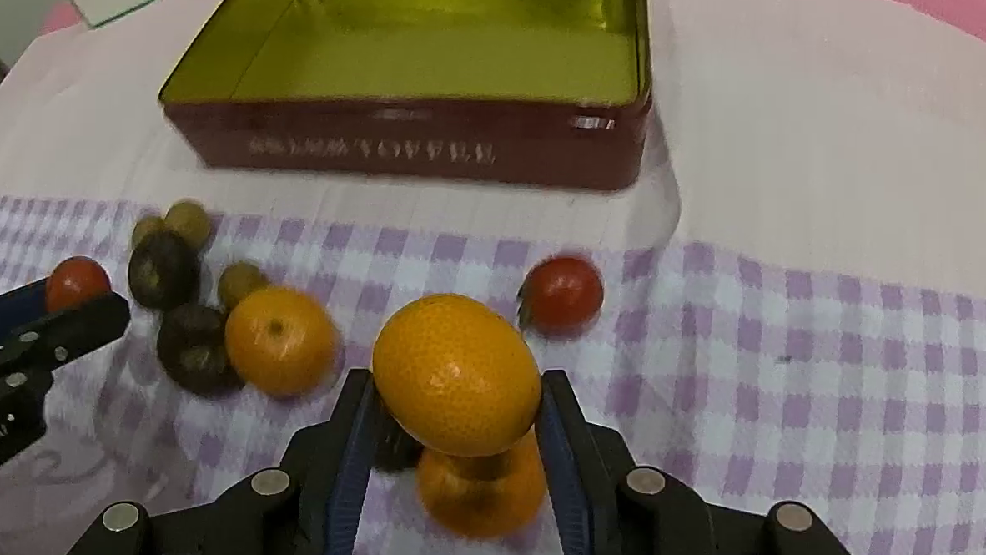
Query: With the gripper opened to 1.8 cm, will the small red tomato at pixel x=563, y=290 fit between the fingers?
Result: no
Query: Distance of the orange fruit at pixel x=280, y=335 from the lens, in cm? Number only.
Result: 17.2
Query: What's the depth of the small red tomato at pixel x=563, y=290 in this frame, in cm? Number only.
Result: 17.1
